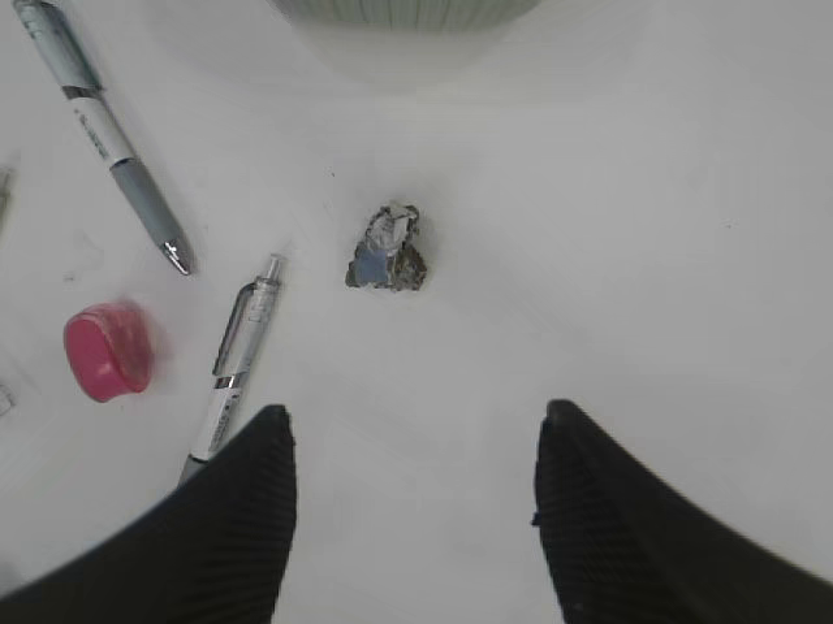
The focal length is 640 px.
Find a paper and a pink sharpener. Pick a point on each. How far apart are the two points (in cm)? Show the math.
Paper: at (387, 251), depth ~ 25.6 cm
Pink sharpener: at (108, 352), depth ~ 25.6 cm
Difference in the image plane ~ 11.8 cm
Depth difference = 25.6 - 25.6 = 0.0 cm
Total distance = sqrt(difference in the image plane**2 + depth difference**2) = sqrt(11.8**2 + 0.0**2) = 11.8 cm
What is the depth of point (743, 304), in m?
0.30
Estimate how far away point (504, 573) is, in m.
0.30
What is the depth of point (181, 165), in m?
0.29
